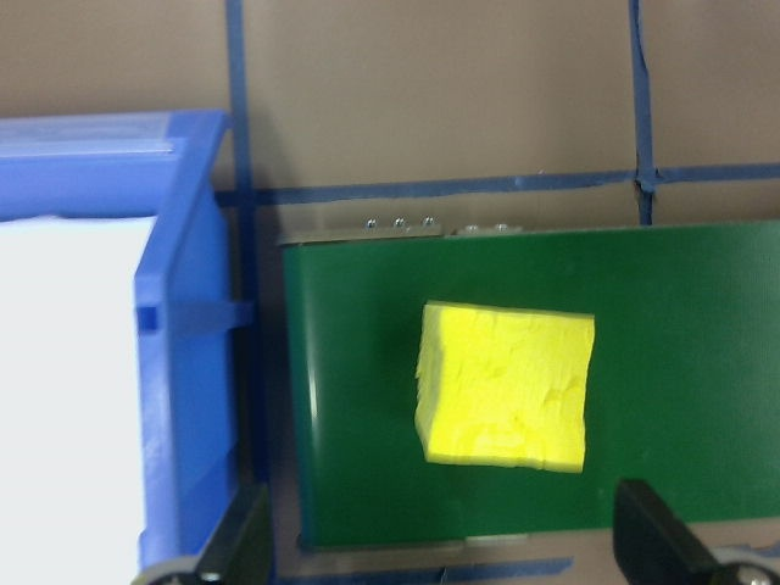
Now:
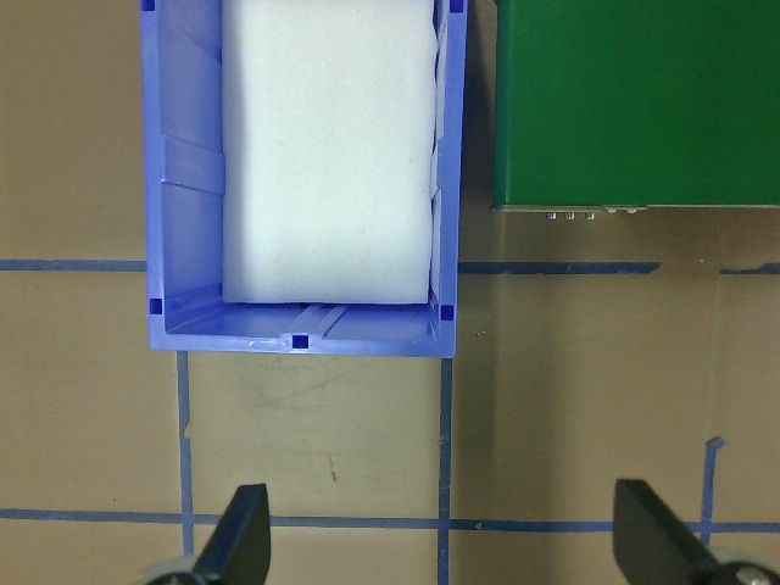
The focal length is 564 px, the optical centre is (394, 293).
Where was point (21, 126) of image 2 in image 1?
out of view
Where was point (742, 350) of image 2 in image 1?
out of view
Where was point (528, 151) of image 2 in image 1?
[337, 476]
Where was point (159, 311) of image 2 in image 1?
out of view
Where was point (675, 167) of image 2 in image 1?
[563, 486]
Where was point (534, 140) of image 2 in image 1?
[345, 458]
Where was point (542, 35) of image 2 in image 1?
[345, 303]
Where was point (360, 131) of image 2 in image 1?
[106, 427]
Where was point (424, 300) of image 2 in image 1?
out of view
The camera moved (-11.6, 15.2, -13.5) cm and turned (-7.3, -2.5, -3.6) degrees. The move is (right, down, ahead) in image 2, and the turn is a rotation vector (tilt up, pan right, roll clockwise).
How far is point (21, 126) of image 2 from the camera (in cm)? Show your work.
Same point in image 1: out of view, so can't triangulate
Depth ≈ 49.9 cm
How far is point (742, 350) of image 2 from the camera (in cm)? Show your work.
Same point in image 1: out of view, so can't triangulate
Depth ≈ 49.2 cm
